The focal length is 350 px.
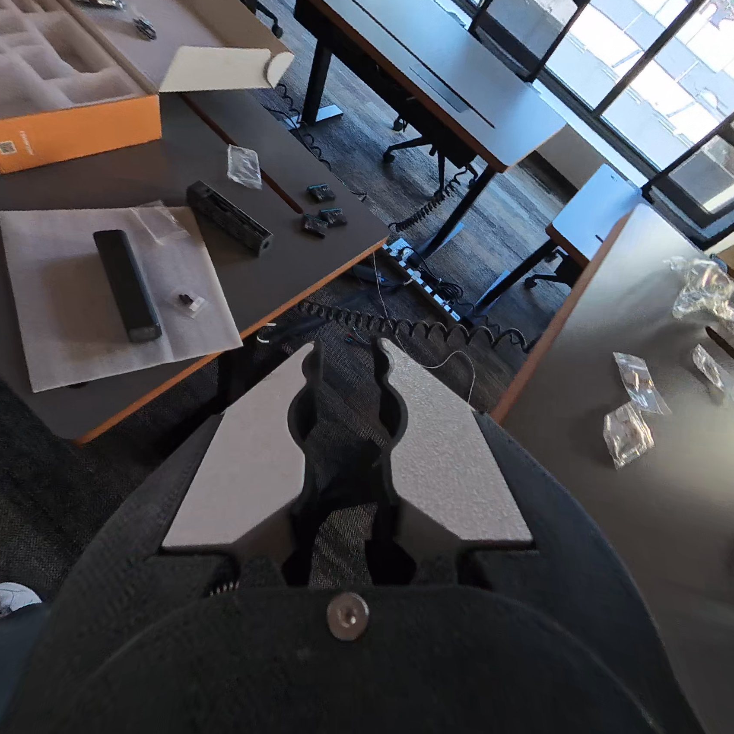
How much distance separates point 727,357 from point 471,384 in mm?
1255

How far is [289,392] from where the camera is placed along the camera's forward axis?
0.102m

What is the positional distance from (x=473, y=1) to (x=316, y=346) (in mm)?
3973

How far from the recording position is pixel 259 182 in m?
0.750

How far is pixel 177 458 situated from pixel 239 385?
3.499ft

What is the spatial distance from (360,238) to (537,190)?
8.410 feet

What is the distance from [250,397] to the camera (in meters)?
0.100

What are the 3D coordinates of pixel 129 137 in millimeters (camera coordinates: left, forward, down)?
(455, 655, -435)

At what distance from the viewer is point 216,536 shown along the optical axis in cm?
6.3

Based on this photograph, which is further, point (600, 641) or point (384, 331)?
point (384, 331)

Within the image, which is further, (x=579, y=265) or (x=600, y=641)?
(x=579, y=265)

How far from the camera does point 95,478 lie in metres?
0.981

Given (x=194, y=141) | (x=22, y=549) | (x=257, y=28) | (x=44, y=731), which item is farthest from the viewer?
(x=22, y=549)

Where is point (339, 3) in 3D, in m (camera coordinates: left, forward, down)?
(0.109, 1.329, -1.353)

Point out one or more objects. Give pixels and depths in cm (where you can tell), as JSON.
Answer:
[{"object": "black bar", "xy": [127, 284], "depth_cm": 50.5}, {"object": "coiled cable", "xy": [410, 327]}, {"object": "black ribbed block", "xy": [228, 217], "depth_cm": 64.2}]

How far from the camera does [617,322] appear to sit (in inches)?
14.95

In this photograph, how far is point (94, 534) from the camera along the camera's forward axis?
3.043ft

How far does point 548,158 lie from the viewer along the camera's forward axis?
2.859m
